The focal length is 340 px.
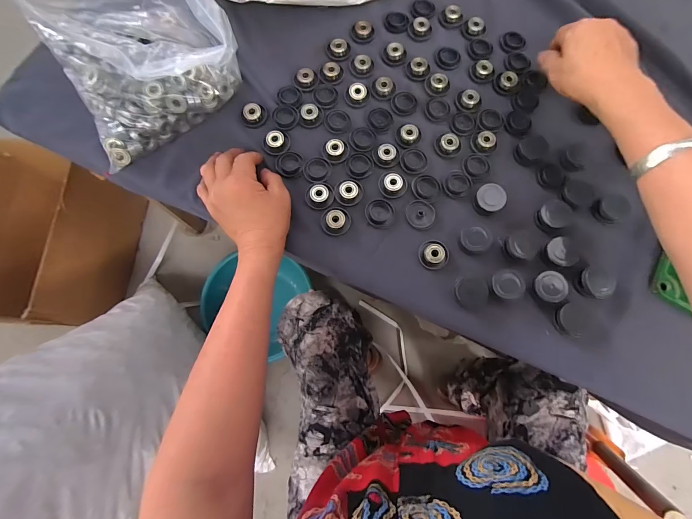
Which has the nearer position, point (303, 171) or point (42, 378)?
point (303, 171)

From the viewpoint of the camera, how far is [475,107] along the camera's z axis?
1.425 ft

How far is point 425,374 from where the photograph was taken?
0.83 metres

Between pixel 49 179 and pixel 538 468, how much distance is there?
3.892ft

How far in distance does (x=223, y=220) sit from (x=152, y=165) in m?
0.13

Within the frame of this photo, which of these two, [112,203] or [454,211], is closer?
[454,211]

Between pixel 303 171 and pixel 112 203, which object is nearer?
pixel 303 171

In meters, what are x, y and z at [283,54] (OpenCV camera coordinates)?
(-0.085, -0.278, 0.458)

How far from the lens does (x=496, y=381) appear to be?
0.51 m

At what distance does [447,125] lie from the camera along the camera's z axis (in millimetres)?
425

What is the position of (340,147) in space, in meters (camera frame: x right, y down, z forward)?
(-0.007, -0.136, 0.410)

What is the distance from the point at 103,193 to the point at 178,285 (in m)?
0.27

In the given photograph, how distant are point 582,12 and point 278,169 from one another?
467 mm

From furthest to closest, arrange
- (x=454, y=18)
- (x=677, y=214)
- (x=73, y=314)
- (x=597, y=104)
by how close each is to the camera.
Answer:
(x=73, y=314), (x=454, y=18), (x=597, y=104), (x=677, y=214)

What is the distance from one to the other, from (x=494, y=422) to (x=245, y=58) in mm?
612

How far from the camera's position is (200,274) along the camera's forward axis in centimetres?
92.4

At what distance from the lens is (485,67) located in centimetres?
43.9

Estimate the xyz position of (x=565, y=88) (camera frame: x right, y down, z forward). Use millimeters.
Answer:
(231, -180, 356)

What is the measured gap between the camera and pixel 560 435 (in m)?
0.41

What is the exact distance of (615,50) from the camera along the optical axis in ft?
1.10

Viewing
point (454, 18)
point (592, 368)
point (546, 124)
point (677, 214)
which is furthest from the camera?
point (454, 18)

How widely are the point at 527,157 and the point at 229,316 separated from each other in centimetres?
38.4

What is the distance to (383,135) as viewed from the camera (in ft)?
1.38
